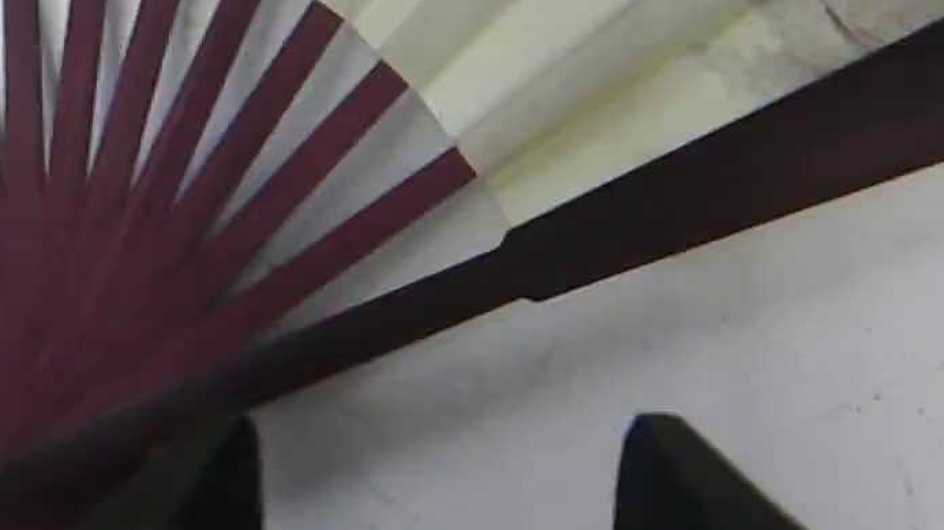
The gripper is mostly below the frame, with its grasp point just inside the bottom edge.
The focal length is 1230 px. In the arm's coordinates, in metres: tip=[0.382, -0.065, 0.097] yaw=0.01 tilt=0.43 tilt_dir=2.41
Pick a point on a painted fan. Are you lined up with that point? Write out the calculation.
Painted fan: at (81, 47)
Going straight down, the gripper lands at: (619, 344)
Error right in the picture: about -0.109 m
Error up in the picture: about 0.054 m
Picture right, in the arm's axes = (cos(yaw), sin(yaw)) = (cos(0.01), sin(0.01)) = (1.000, 0.010)
Picture up, in the arm's axes = (-sin(yaw), cos(yaw)) = (-0.010, 1.000)
Move = error right * picture right + error up * picture up = -0.109 * (1.000, 0.010) + 0.054 * (-0.010, 1.000) = (-0.110, 0.053) m
Target = tip + move = (0.382, -0.065) + (-0.110, 0.053) = (0.272, -0.012) m
Length of the move = sqrt((-0.110)^2 + 0.053^2) = 0.122 m
Lined up (within 0.02 m)? 0.122 >= 0.02, so no
